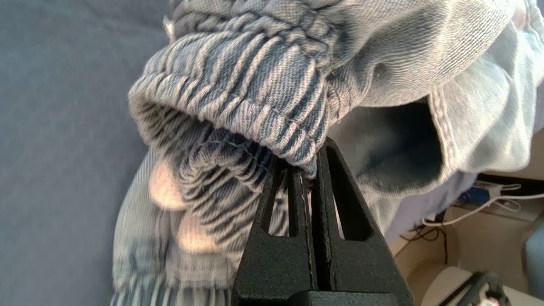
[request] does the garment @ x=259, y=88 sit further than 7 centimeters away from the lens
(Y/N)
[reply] Y
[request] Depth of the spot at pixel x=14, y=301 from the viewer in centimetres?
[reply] 14 centimeters
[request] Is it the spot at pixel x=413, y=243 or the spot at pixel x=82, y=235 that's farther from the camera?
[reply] the spot at pixel x=413, y=243
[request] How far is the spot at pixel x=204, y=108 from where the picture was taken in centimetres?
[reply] 10 centimeters
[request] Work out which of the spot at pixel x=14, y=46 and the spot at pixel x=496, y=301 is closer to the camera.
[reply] the spot at pixel x=14, y=46
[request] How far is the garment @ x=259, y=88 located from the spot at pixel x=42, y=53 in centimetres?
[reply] 11 centimeters
